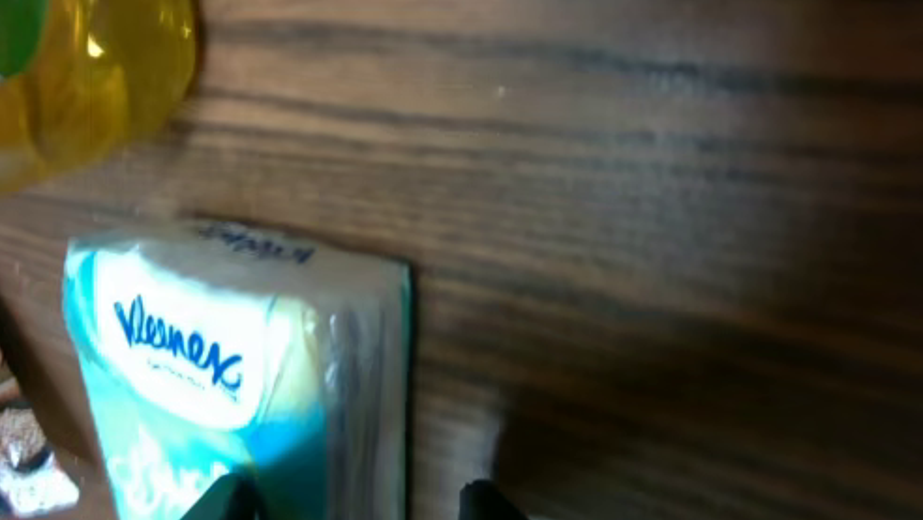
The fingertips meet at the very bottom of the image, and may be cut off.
(1) Which direction and how far sideways to align the fingertips with the blue-and-white tissue pack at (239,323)? Give it in centimetres. Round it. Answer in a sentence.
Solution: My estimate is 2cm to the left.
(2) Am I supposed to move up or down in my camera frame to point at the blue-and-white tissue pack? Answer in a sentence.
Solution: It's up.
